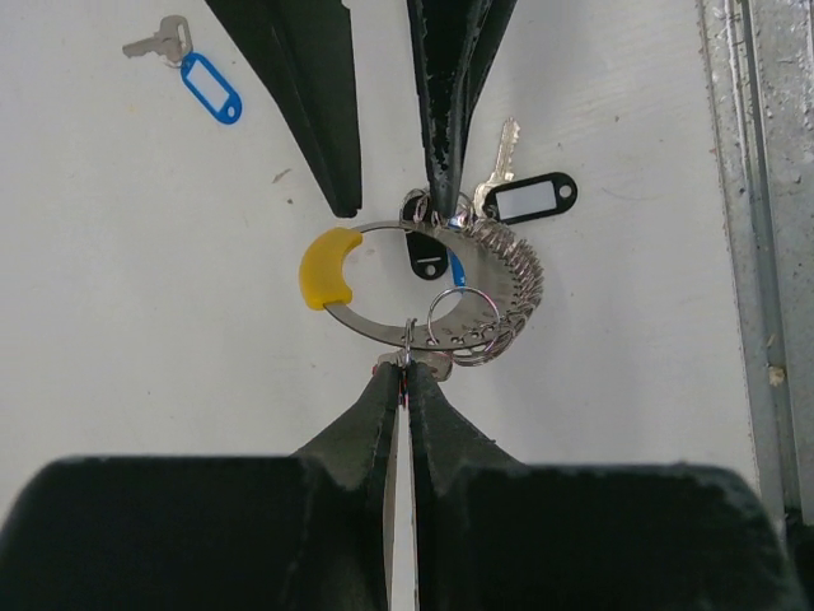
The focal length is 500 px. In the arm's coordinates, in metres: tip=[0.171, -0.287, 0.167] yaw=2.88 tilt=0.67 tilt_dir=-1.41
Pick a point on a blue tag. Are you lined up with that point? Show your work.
Blue tag: at (201, 79)
Where the gripper would land, going straight down: (492, 274)
Error right in the image ≈ -0.184 m
Error up in the image ≈ 0.111 m
Image right, in the arm's axes = (cos(yaw), sin(yaw)) = (cos(2.88), sin(2.88)) = (-0.966, 0.259)
Image up, in the arm's axes = (-sin(yaw), cos(yaw)) = (-0.259, -0.966)
Move = error right × image right + error up × image up = -0.184 × (-0.966, 0.259) + 0.111 × (-0.259, -0.966) = (0.149, -0.155) m
Goal = tip + move = (0.171, -0.287) + (0.149, -0.155) = (0.320, -0.442) m
Length of the move = √(0.149² + (-0.155)²) = 0.215 m
Lined up (within 0.02 m)? 0.215 ≥ 0.02, so no
